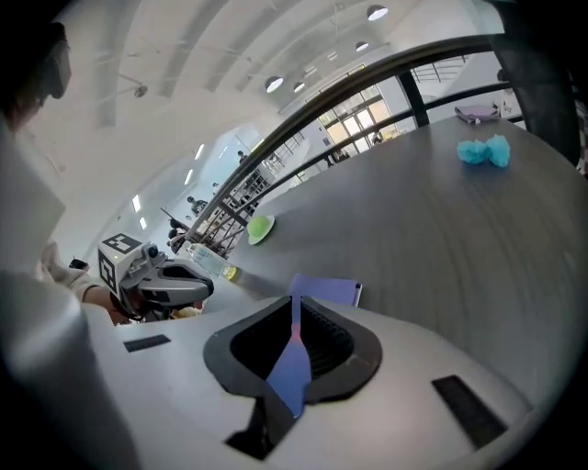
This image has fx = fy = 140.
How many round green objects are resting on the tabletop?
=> There is one round green object on the tabletop.
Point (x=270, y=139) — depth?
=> It's about 57.6 centimetres away.
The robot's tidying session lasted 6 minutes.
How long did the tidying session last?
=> 6 minutes
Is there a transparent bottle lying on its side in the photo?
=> Yes, there is.
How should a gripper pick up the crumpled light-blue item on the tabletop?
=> Close gently around its bunched middle and lift it straight up.
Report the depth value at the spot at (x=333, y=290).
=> Around 21.5 centimetres.
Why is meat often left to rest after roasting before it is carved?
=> Resting helps the meat hold on to more of its juices when it is cut.
